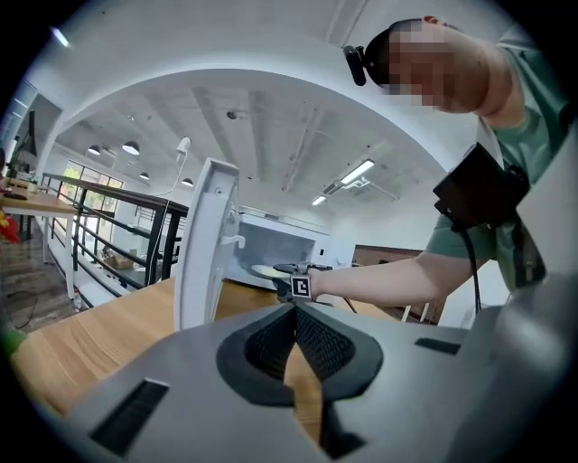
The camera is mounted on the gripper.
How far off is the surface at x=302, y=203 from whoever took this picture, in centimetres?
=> 570.3 centimetres.
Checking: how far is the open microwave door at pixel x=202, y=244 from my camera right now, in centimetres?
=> 11.1 centimetres.
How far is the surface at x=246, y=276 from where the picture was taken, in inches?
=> 18.0 inches.
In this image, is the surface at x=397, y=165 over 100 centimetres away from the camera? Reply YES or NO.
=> YES.
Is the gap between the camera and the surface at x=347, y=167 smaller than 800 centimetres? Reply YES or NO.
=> YES.
